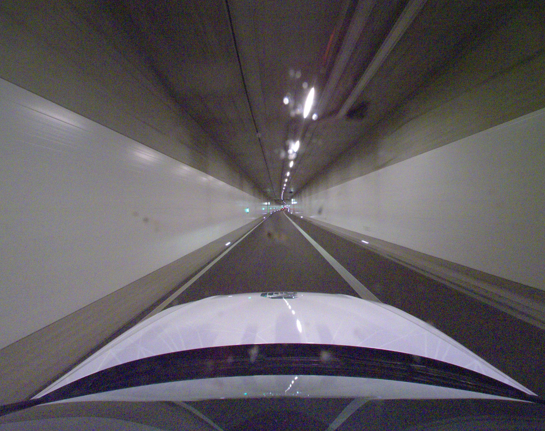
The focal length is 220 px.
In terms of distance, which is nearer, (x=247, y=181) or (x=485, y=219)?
(x=485, y=219)

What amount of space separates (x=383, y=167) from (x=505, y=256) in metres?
5.57

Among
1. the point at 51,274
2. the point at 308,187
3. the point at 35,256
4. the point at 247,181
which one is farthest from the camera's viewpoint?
the point at 308,187

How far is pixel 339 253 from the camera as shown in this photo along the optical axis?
7.35 meters

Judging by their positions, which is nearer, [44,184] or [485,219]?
[44,184]

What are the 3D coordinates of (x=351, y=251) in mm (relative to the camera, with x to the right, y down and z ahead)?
(2665, 1188, 7543)

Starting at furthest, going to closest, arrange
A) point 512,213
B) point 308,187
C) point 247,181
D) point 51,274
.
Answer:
point 308,187
point 247,181
point 512,213
point 51,274

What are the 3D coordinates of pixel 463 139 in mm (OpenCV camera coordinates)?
(4502, -1779, 5150)

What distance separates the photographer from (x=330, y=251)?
7606 mm

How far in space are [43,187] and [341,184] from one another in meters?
14.8

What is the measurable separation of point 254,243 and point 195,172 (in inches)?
145

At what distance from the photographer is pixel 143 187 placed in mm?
5220

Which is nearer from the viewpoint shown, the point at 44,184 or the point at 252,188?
the point at 44,184

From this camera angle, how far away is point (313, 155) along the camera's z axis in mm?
15288

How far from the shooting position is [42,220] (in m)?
3.03

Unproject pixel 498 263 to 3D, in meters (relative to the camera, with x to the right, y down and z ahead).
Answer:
(4.58, 0.95, 4.52)

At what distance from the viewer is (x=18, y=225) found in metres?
2.73

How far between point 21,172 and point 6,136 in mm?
407

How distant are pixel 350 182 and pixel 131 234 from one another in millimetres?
11679

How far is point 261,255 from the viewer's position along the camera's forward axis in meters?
7.24

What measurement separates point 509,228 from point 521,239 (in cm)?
28

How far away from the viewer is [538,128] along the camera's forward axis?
12.0 feet

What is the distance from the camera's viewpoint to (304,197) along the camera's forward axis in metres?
36.7
